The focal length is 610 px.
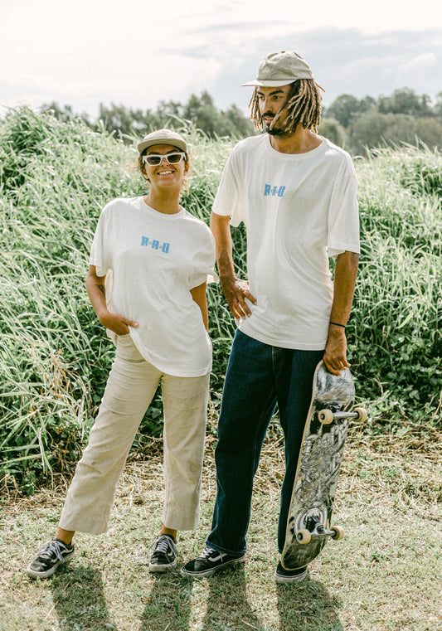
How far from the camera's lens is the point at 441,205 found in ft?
19.7

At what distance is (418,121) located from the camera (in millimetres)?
66312

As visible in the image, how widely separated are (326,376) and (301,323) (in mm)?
232

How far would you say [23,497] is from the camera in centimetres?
331

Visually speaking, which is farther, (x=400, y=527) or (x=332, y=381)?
(x=400, y=527)

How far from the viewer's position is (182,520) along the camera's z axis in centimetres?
271

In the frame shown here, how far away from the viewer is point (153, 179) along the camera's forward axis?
97.2 inches

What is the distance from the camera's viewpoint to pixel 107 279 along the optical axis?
8.62 feet

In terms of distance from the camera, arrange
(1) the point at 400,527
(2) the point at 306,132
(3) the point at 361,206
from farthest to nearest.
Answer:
1. (3) the point at 361,206
2. (1) the point at 400,527
3. (2) the point at 306,132

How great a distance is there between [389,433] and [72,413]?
2.08 m

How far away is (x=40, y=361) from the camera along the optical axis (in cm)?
370

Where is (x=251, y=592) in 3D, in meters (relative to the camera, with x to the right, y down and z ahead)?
(0.13, 1.18, 2.59)

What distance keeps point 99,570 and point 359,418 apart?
1.34m

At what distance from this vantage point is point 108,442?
2.54 m

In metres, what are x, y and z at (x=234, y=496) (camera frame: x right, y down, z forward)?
(0.06, 0.78, 2.62)

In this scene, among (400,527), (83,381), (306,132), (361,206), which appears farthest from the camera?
(361,206)

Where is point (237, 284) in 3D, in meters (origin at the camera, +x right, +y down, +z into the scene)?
(0.07, -0.13, 2.59)

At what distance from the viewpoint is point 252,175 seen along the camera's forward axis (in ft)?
7.97

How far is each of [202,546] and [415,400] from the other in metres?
2.12

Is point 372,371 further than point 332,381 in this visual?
Yes

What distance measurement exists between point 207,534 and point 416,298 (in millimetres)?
2607

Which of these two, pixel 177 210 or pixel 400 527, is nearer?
pixel 177 210

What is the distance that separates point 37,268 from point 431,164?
14.9ft
